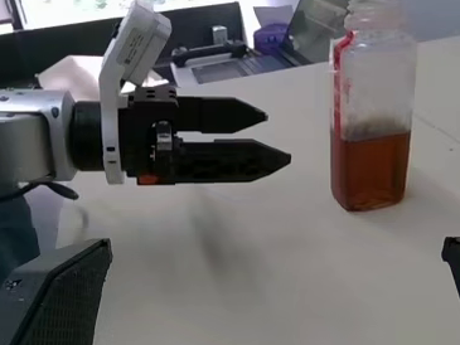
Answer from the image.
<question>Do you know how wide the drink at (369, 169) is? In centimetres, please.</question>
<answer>5.8 centimetres</answer>
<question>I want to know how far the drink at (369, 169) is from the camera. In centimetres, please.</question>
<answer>37.5 centimetres</answer>
